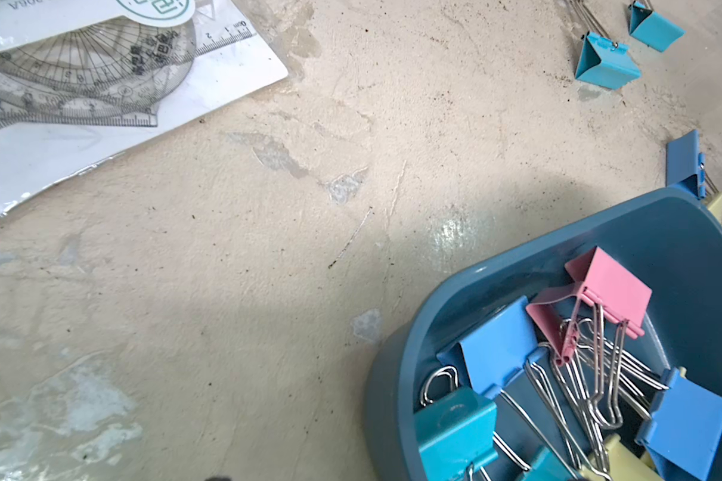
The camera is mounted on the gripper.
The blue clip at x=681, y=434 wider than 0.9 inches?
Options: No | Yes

Yes

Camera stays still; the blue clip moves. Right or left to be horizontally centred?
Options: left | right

left

